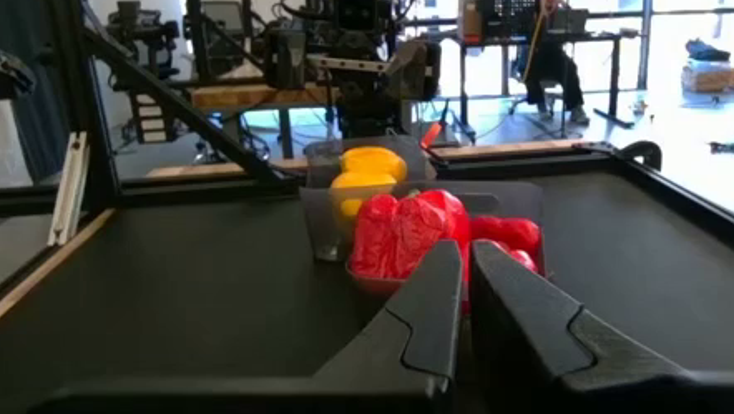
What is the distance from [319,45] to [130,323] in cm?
33.3

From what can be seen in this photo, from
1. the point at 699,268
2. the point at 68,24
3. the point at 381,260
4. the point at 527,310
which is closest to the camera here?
the point at 527,310

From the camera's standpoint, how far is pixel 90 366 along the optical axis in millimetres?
451

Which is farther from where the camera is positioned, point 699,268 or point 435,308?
point 699,268

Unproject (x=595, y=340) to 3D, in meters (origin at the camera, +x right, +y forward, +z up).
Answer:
(0.028, 0.064, -0.016)

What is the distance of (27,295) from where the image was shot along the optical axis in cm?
57.5

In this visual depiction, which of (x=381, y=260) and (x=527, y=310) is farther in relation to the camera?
(x=381, y=260)

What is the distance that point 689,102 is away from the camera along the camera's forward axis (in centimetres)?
373.9

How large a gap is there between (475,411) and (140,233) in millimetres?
516

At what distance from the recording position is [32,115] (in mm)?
2733

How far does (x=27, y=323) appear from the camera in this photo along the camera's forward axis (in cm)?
52.7

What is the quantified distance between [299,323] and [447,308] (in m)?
0.418

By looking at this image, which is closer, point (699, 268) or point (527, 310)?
point (527, 310)

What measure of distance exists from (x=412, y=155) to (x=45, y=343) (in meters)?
0.396

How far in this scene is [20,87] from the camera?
839 millimetres

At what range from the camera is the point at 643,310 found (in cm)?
44.6

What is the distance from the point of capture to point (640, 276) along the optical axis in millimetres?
493

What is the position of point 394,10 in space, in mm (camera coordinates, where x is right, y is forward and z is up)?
(32, 599, 221)

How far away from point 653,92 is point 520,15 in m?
1.298

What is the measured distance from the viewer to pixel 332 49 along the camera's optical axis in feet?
1.933

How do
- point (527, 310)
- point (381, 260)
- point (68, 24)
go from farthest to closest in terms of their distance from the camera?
point (68, 24) → point (381, 260) → point (527, 310)

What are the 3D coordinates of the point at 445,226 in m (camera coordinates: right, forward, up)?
(0.054, 0.359, -0.013)
